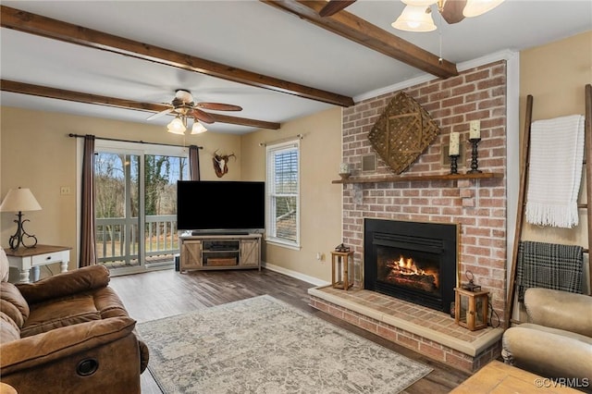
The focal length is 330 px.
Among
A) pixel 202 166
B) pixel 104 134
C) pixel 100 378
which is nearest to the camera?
pixel 100 378

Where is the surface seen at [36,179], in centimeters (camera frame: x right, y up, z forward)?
(-356, 23, 451)

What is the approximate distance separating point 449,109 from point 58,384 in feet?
11.3

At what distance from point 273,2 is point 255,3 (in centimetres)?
25

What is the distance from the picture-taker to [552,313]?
207 centimetres

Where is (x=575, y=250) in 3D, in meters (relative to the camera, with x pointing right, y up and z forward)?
(2.03, -0.38, 2.38)

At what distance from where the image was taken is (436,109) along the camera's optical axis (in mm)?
3225

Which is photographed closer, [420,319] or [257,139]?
[420,319]

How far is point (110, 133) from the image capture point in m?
5.12

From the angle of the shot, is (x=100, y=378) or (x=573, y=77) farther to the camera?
(x=573, y=77)

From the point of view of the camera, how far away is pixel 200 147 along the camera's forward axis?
5988mm

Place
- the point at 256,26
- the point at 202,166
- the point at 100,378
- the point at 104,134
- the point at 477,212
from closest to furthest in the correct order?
the point at 100,378 → the point at 256,26 → the point at 477,212 → the point at 104,134 → the point at 202,166

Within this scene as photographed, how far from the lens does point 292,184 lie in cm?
535

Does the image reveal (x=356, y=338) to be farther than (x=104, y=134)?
No

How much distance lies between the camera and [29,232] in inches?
175

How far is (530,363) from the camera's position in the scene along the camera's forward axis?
1.74 m

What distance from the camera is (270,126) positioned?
5445 millimetres

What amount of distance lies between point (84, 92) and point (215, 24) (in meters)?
2.36

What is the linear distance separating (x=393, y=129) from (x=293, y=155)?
2068mm

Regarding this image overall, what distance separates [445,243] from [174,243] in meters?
4.70

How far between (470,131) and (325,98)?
1.63 m

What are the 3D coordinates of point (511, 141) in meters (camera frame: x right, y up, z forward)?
(1.80, 0.47, 2.75)

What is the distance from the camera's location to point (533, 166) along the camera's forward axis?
2.61 metres
